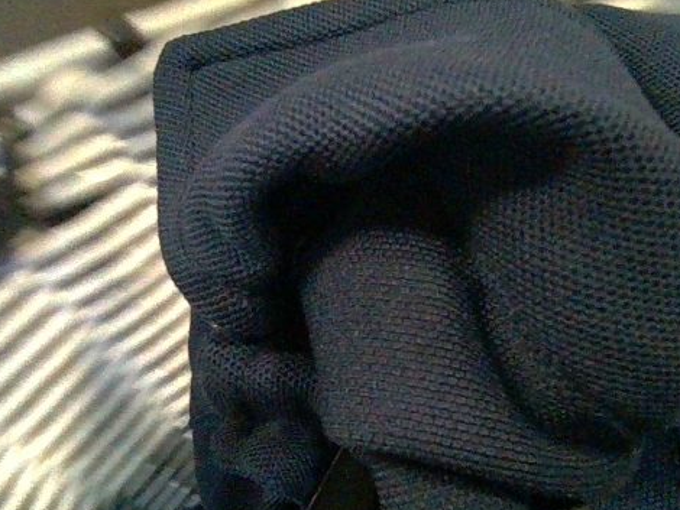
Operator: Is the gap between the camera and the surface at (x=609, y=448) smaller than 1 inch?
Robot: No
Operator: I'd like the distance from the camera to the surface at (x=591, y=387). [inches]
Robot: 2.3 inches
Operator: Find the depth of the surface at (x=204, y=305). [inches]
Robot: 3.0 inches
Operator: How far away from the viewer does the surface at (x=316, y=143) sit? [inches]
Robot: 2.4 inches
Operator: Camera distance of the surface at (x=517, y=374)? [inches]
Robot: 2.5 inches
